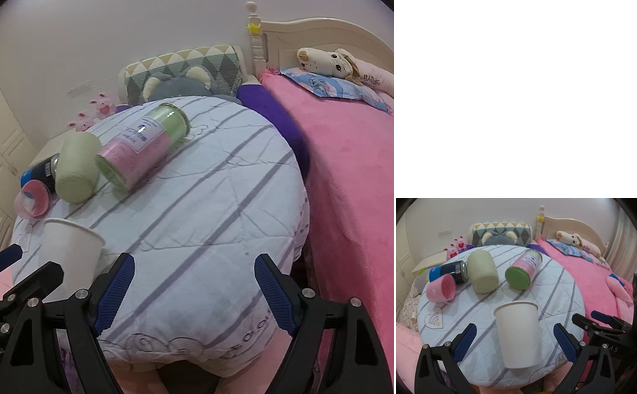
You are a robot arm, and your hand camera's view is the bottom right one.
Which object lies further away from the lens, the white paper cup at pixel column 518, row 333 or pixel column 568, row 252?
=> Pixel column 568, row 252.
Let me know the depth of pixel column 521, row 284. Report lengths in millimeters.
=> Estimated at 216 millimeters.
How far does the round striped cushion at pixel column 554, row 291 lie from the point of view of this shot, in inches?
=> 9.3 inches from the camera.
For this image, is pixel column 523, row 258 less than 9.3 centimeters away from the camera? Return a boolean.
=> false
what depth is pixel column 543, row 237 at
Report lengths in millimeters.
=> Somewhere near 1029 millimeters.
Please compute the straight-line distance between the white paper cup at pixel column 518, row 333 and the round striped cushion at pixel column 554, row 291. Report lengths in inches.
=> approx 7.0 inches
